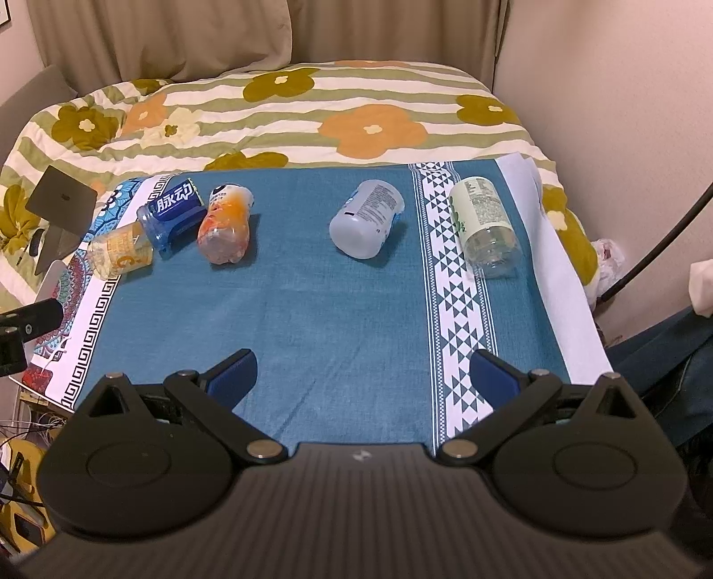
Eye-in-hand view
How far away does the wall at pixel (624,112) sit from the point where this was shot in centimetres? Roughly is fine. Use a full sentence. In this image, the depth of the wall at pixel (624,112) is roughly 55 cm.
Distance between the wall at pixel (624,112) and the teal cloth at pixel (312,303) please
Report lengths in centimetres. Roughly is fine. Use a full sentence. The teal cloth at pixel (312,303) lies at a distance from the wall at pixel (624,112) of about 86 cm.
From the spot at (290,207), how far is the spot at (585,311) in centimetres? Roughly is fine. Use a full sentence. The distance of the spot at (290,207) from the spot at (585,311) is about 36 cm.
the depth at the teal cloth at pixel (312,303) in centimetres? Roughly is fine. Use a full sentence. Seen from the camera, the teal cloth at pixel (312,303) lies at a depth of 34 cm.
